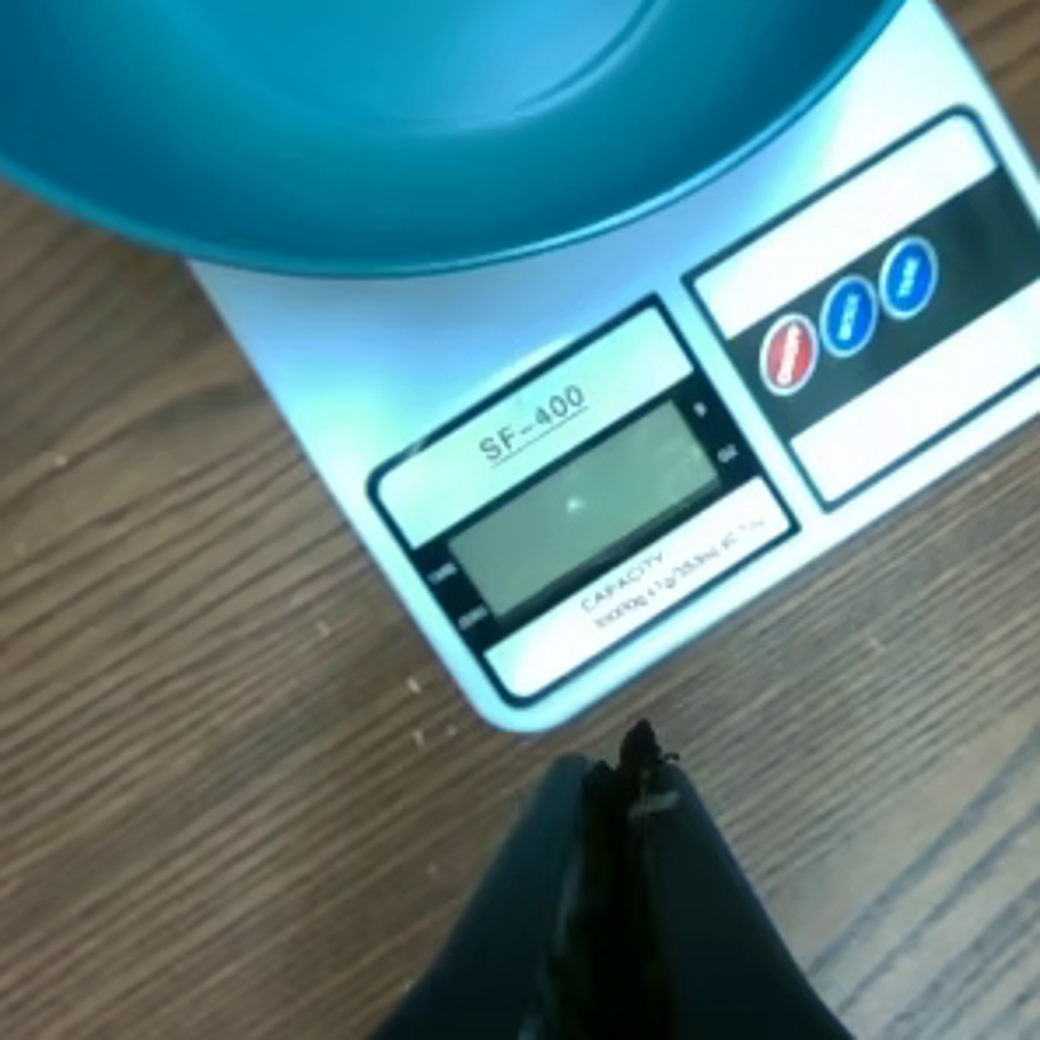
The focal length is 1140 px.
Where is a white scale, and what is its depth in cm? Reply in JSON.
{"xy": [614, 421], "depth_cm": 22.2}
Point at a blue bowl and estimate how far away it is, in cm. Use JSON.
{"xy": [358, 26], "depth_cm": 20.5}
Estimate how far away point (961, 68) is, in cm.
22.6
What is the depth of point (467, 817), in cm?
23.5
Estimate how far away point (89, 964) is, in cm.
23.1
